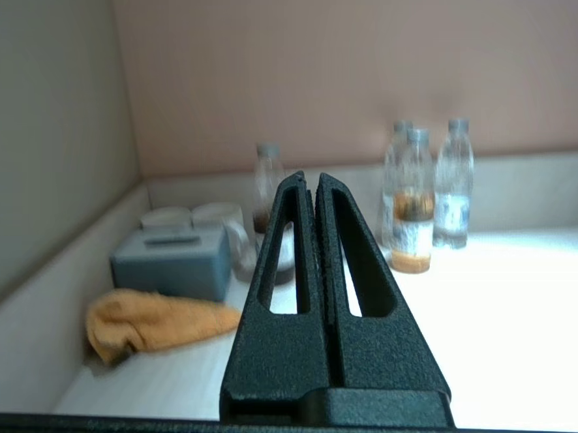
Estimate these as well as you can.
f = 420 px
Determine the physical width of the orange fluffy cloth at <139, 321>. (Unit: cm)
7.3 centimetres.
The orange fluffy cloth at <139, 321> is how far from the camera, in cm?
54.5 centimetres.
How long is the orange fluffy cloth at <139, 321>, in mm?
163 millimetres.
